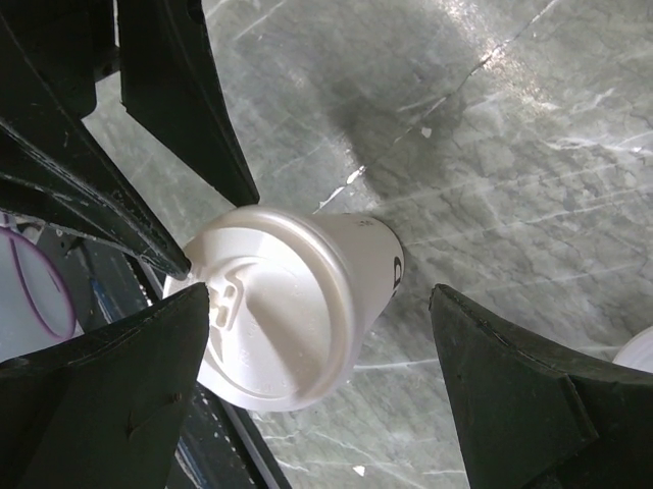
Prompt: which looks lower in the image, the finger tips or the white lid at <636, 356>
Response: The white lid at <636, 356>.

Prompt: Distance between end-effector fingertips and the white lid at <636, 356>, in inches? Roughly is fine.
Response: About 6 in.

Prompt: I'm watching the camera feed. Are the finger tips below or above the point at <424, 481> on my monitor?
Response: Above.

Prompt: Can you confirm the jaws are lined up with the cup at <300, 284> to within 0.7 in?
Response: yes

